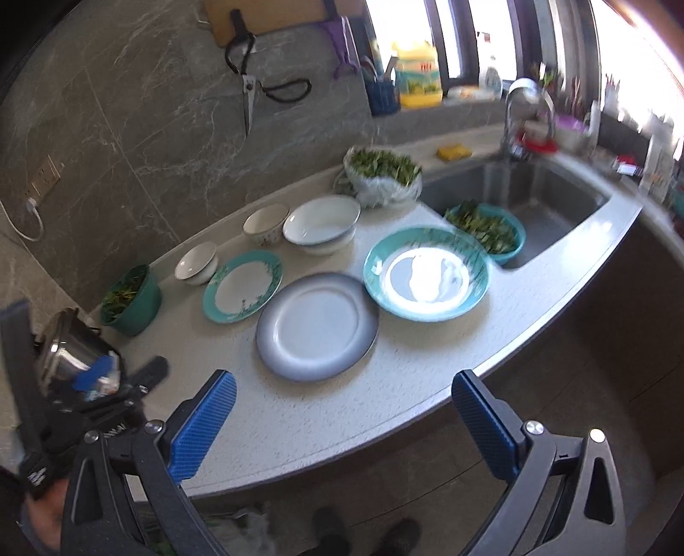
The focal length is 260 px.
How far off is the spot at pixel [232, 485] from whoever took this picture? In centimetres, please. Roughly is fine.

28

please estimate depth for the spot at pixel [292, 128]
In centimetres, please. Roughly is fine.

53

The spot at pixel [512, 126] and the spot at pixel [389, 497]: how much farther off is the second one? In centimetres, please. Roughly is fine.

16

camera-to-spot at pixel [528, 163] minus camera-to-spot at pixel [254, 276]? In centimetres, please. Roughly is fine.

16

How far apart are the spot at pixel [512, 126] and the spot at pixel [389, 497] in real space, point to point? In centimetres, please. Roughly is fine.

153

What's the camera depth reading for the spot at pixel [517, 239]? In centimetres, please. Roughly is fine.

61

